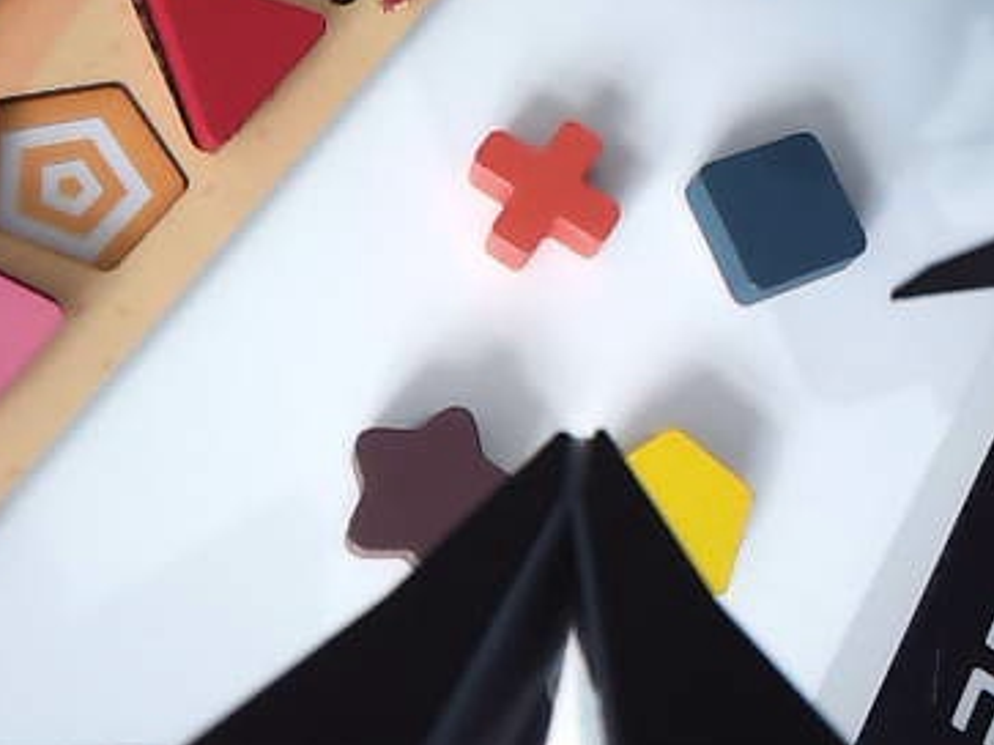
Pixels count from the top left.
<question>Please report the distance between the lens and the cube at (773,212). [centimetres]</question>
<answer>33.1 cm</answer>
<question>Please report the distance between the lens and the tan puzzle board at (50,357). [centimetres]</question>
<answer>27.2 cm</answer>
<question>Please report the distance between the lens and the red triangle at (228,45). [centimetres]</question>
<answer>29.2 cm</answer>
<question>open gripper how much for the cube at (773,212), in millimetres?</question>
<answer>40 mm</answer>
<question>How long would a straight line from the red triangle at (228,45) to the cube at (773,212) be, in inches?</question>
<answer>5.6 in</answer>
